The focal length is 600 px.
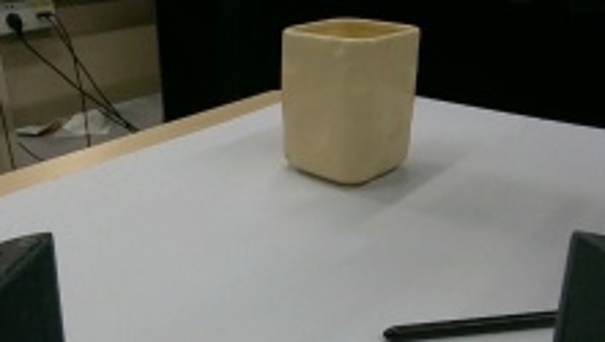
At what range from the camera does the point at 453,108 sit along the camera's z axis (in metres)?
0.660

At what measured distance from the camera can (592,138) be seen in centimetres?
57.5

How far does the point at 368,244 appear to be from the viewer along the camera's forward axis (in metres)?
0.371

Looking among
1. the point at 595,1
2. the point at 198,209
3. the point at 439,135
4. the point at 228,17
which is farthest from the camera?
the point at 228,17

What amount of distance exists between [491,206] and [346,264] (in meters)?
0.134

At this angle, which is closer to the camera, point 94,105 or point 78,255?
point 78,255

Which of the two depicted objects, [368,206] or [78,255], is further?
[368,206]

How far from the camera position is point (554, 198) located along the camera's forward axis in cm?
44.1

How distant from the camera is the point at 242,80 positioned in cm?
152.2

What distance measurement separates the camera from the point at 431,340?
0.285 meters

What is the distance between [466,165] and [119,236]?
285mm

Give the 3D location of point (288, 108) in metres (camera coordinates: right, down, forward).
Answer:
(-0.011, -0.047, 0.456)

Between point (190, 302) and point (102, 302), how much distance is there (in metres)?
0.049

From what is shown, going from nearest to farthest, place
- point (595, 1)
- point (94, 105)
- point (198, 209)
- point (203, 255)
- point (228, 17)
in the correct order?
1. point (595, 1)
2. point (203, 255)
3. point (198, 209)
4. point (228, 17)
5. point (94, 105)

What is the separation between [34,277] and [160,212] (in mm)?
333

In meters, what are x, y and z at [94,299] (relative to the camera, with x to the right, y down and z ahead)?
(-0.115, 0.071, 0.316)

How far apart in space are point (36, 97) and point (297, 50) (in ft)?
4.528

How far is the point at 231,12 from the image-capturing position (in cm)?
145.2

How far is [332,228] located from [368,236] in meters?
0.025

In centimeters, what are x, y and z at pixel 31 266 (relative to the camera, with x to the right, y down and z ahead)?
(-3.9, 1.4, 8.3)

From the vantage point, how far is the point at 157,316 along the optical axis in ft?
0.977

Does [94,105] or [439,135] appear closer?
[439,135]

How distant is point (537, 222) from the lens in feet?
1.332
